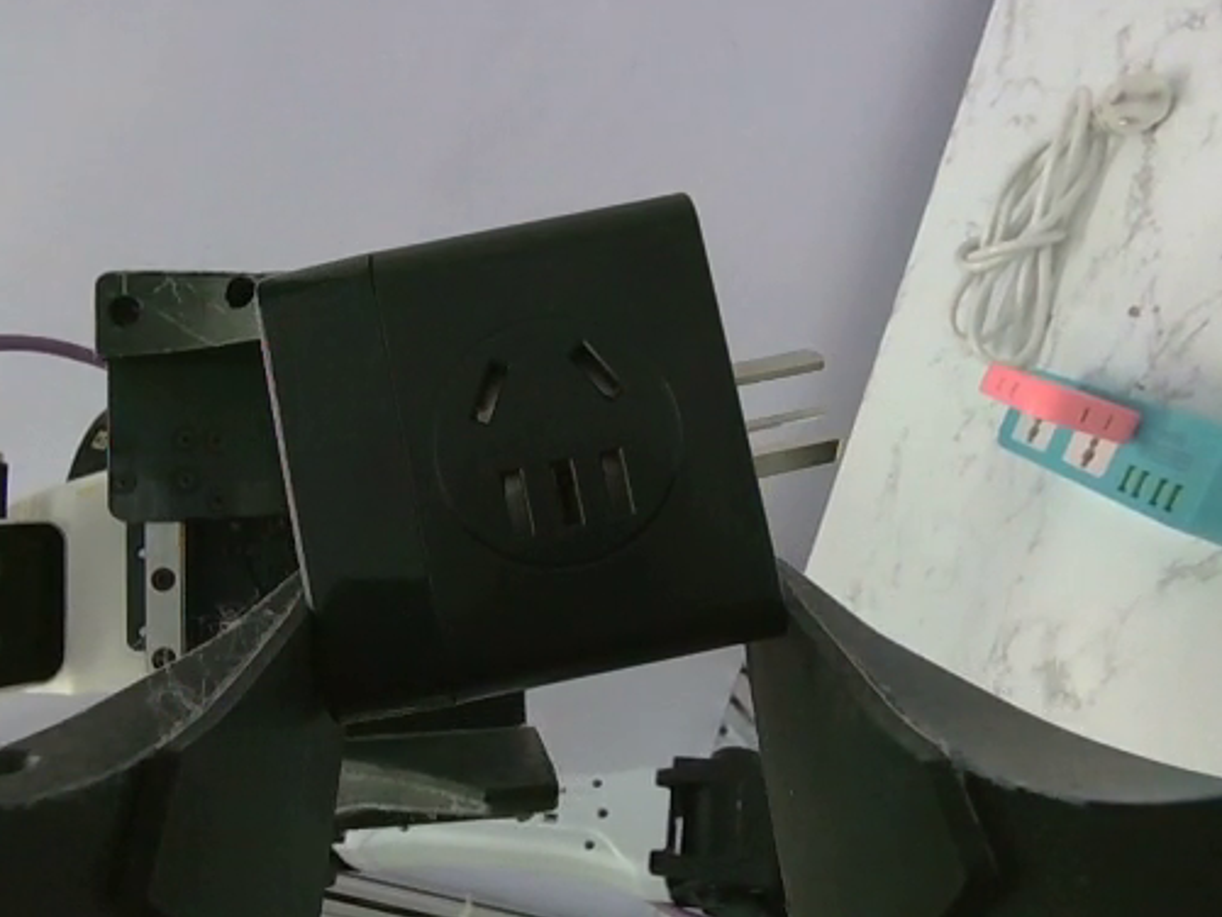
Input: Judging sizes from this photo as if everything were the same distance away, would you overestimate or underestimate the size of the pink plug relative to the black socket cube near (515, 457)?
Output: underestimate
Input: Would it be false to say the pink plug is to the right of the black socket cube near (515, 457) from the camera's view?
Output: no
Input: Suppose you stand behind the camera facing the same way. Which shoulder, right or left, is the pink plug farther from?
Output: left
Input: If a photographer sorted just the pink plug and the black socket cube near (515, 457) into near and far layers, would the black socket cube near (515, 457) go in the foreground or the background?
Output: the foreground
